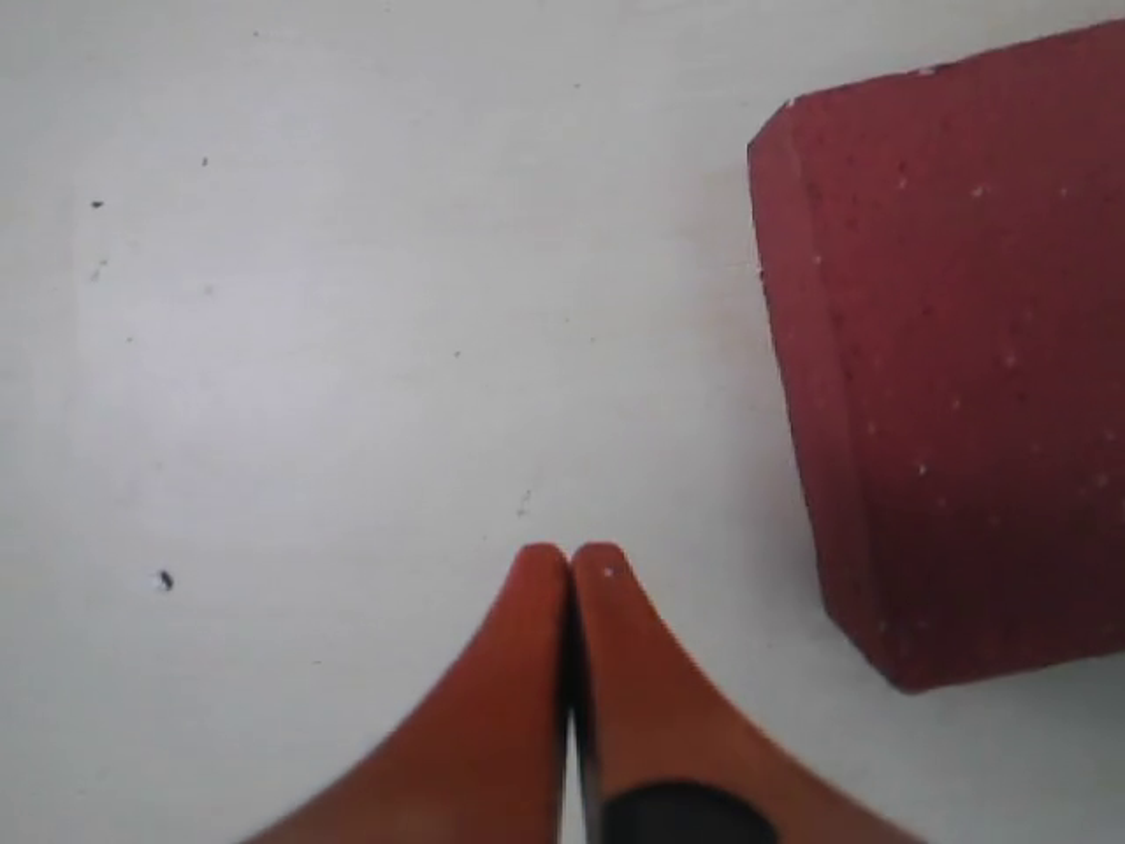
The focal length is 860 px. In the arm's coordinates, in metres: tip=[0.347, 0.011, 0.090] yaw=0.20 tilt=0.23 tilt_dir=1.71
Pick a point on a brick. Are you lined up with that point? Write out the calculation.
Brick: at (939, 206)
Spot straight below the gripper: (559, 453)
Offset right in the image ~ 0.073 m
Offset up in the image ~ 0.061 m
Image right, in the arm's axes = (cos(yaw), sin(yaw)) = (cos(0.20), sin(0.20)) = (0.980, 0.199)
Image up, in the arm's axes = (-sin(yaw), cos(yaw)) = (-0.199, 0.980)
Move = offset right * image right + offset up * image up = 0.073 * (0.980, 0.199) + 0.061 * (-0.199, 0.980) = (0.059, 0.074) m
Target = tip + move = (0.347, 0.011) + (0.059, 0.074) = (0.406, 0.085) m
Length of the move = sqrt(0.059**2 + 0.074**2) = 0.095 m
Lined up (within 0.02 m)? 0.095 >= 0.02, so no
